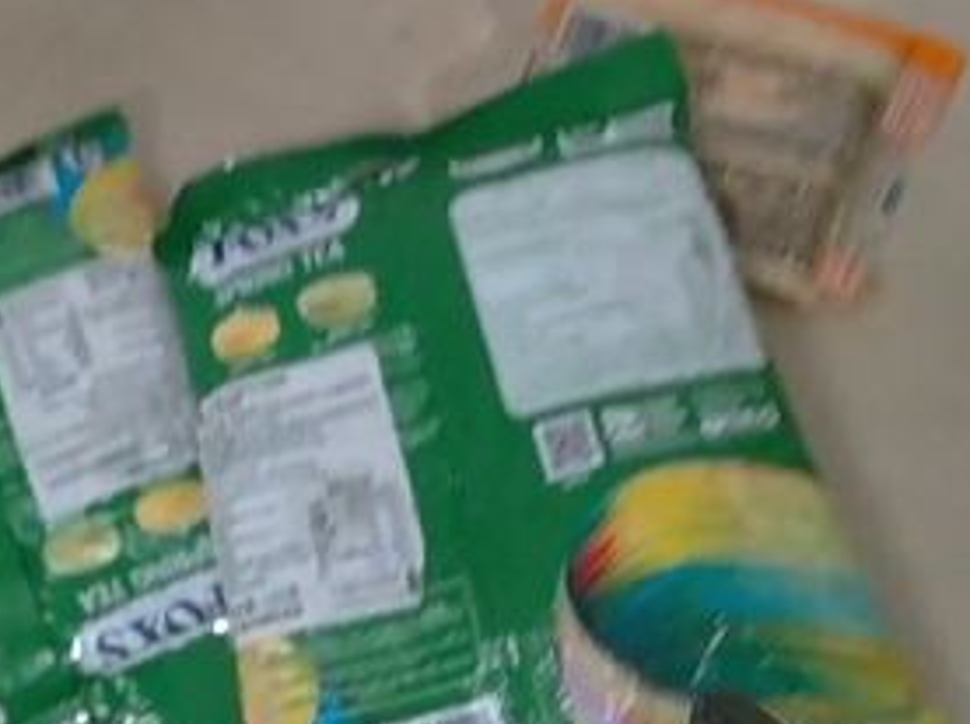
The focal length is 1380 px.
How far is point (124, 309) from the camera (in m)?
0.343
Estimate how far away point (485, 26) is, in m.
0.381
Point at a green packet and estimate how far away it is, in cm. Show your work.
Location: (523, 508)
Endpoints: (212, 500), (790, 409)
Size in the image = sqrt((790 - 212)^2 + (500 - 409)^2) = 585 px
Actual size ≈ 12.5 cm
Distance = focal length * actual size / size in the image = 1380 * 12.5 / 585 = 29.5 cm
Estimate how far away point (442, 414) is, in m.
0.298
